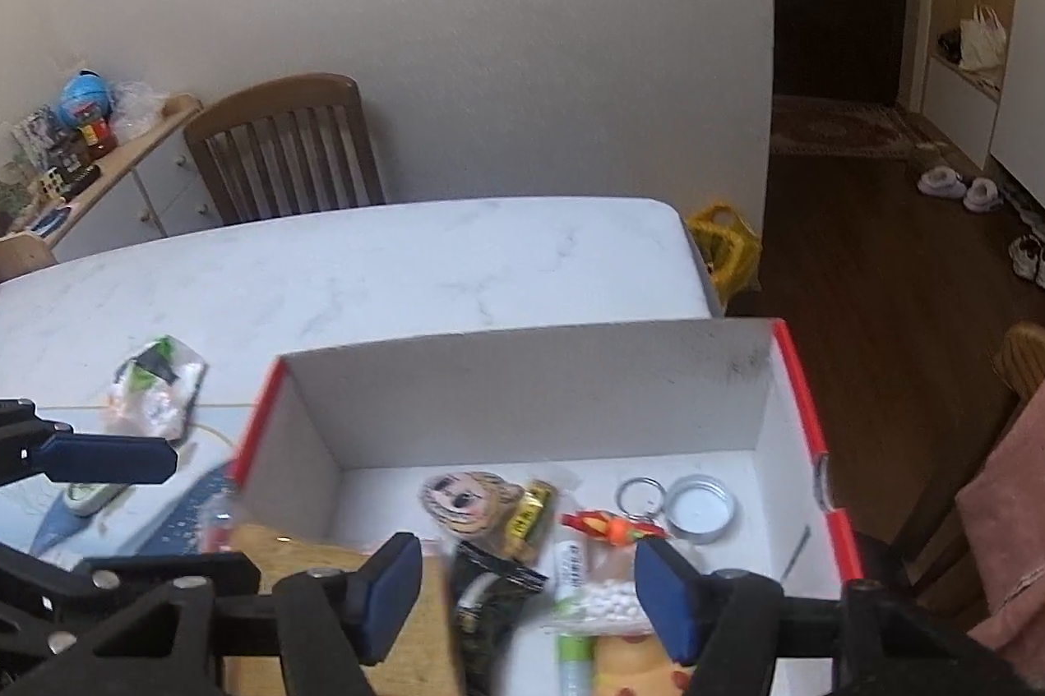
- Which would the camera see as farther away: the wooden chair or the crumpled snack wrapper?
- The wooden chair.
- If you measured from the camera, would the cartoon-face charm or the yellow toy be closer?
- The yellow toy.
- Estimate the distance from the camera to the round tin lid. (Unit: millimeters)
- 345mm.
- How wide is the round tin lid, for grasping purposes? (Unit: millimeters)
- 43mm.
